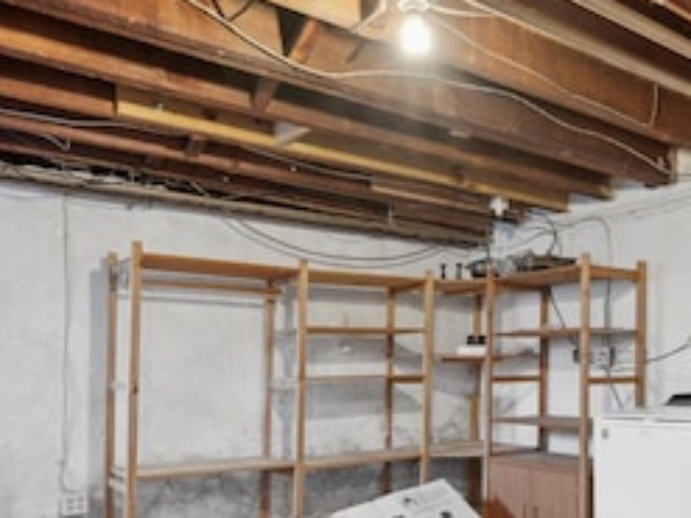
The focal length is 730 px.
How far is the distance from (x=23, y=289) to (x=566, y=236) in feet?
10.3

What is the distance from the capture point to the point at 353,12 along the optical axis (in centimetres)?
242

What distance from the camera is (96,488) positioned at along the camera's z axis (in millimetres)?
4395

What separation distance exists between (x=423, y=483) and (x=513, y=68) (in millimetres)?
2681

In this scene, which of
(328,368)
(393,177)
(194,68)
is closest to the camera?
(194,68)

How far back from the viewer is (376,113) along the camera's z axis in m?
3.44

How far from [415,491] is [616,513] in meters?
1.29

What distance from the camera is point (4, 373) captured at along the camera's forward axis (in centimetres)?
430

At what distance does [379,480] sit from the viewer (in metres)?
5.02

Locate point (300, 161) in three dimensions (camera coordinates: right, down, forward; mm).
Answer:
(-169, -467, 3971)

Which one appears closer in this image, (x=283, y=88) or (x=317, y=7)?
(x=317, y=7)

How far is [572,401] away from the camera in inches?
181

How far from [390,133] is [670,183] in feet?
5.60

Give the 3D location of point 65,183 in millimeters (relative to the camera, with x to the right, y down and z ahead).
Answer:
(-1352, -342, 4376)

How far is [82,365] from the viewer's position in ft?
14.6

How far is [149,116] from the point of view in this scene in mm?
3336

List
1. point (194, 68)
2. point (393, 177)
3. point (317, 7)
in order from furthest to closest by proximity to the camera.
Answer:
point (393, 177) → point (194, 68) → point (317, 7)

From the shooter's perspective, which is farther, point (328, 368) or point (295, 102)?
point (328, 368)

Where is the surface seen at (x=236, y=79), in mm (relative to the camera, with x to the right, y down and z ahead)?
(-364, -663, 3149)

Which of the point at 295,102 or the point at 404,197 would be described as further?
the point at 404,197

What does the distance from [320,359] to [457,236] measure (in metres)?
1.36

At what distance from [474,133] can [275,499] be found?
2.80 meters

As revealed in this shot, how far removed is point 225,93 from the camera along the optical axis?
3.09m
